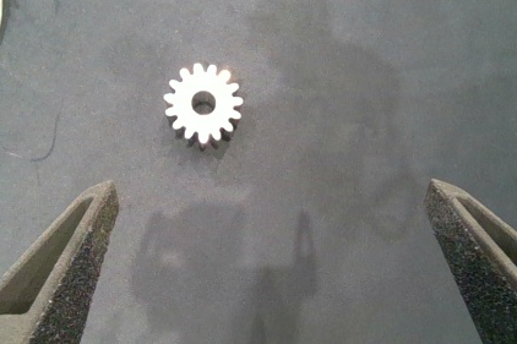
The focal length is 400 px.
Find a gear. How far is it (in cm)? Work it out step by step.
Position in the image: (202, 114)
Opposite edges: (170, 86), (237, 120)
Span in pixels = sqrt((237 - 170)^2 + (120 - 86)^2) = 75 px
Real span ≈ 4.8 cm
Depth = focal length * real span / span in pixels = 400 * 4.8 / 75 = 25.6 cm
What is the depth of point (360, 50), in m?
0.292
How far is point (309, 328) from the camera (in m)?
0.290
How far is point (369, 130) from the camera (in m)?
0.293
